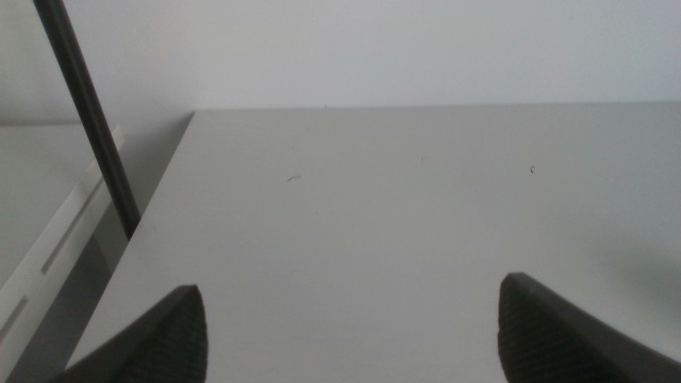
Seen from the camera, the spot at (x=502, y=163) lies at a depth of 21.1 inches.
The spot at (x=513, y=135) lies at roughly 22.9 inches from the camera.
In this image, the depth of the spot at (x=391, y=207) is roughly 18.8 inches.
